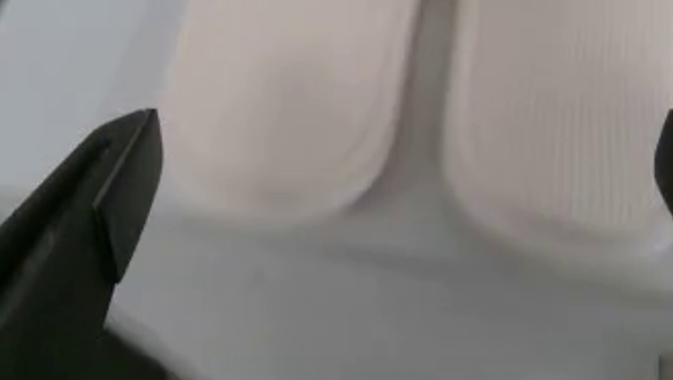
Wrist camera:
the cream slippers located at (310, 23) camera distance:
9 in
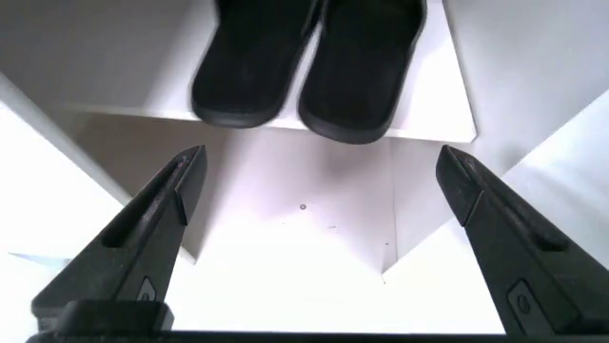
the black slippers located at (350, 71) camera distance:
9 in
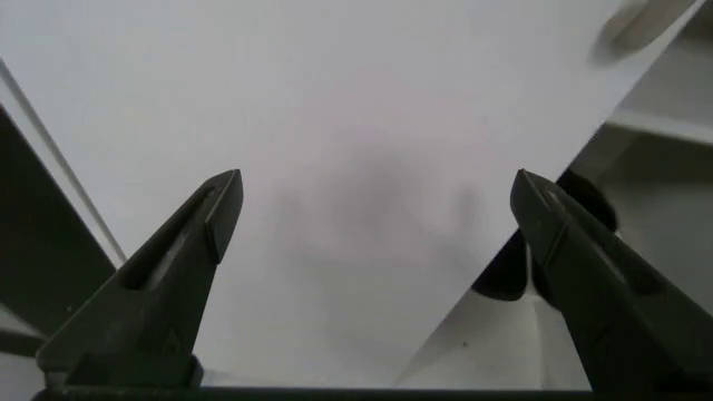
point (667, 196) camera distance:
15 in
